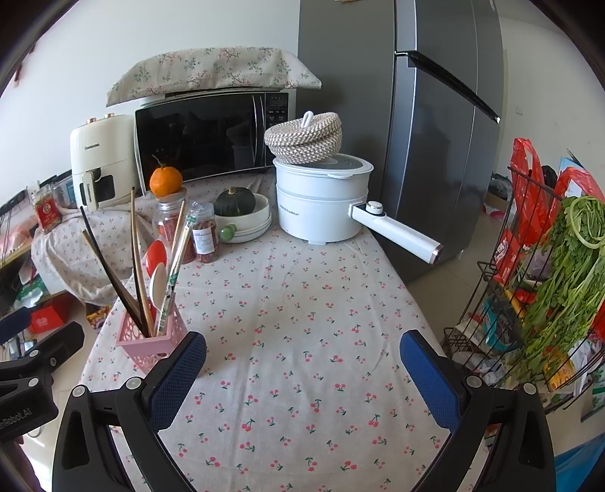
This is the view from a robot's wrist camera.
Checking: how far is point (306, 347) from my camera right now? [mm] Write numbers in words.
three hundred twenty-two millimetres
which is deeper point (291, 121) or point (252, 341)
point (291, 121)
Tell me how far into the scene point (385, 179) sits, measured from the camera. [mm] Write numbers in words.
five hundred eighty-five millimetres
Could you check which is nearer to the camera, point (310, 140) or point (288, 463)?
point (288, 463)
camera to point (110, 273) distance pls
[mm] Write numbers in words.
two hundred eleven millimetres
